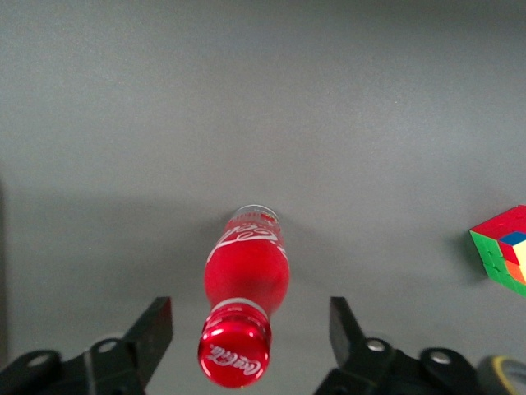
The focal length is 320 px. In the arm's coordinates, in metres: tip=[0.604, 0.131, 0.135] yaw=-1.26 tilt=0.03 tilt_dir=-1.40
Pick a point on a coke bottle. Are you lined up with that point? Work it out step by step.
Coke bottle: at (245, 276)
Going straight down, the gripper lands at: (246, 306)
Offset right in the picture: about -0.001 m
Offset up in the picture: about 0.014 m
Picture right, in the arm's axes = (cos(yaw), sin(yaw)) = (cos(-1.26), sin(-1.26)) = (0.306, -0.952)
Picture up, in the arm's axes = (-sin(yaw), cos(yaw)) = (0.952, 0.306)
Move = offset right * picture right + offset up * picture up = -0.001 * (0.306, -0.952) + 0.014 * (0.952, 0.306) = (0.013, 0.005) m
New position = tip + move = (0.604, 0.131) + (0.013, 0.005) = (0.617, 0.136) m
Length of the move = sqrt(0.013^2 + 0.005^2) = 0.014 m
Lined up (within 0.02 m)? 0.014 < 0.02, so yes
